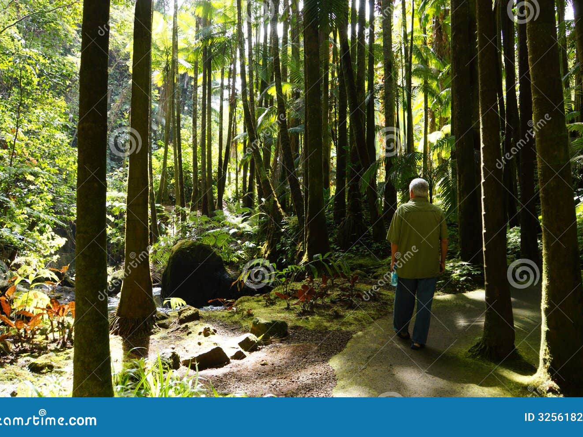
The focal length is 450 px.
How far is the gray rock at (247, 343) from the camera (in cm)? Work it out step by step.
Opposite edges: (237, 343), (260, 343)
Real span ~ 29.7 cm
Span in the image = 260 - 237 = 23 px
Depth = focal length * real span / span in the image = 450 * 29.7 / 23 = 581.1 cm
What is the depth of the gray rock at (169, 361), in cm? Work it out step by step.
Opposite edges: (158, 359), (180, 359)
Real span ~ 23.8 cm
Span in the image = 180 - 158 = 22 px
Depth = focal length * real span / span in the image = 450 * 23.8 / 22 = 486.8 cm
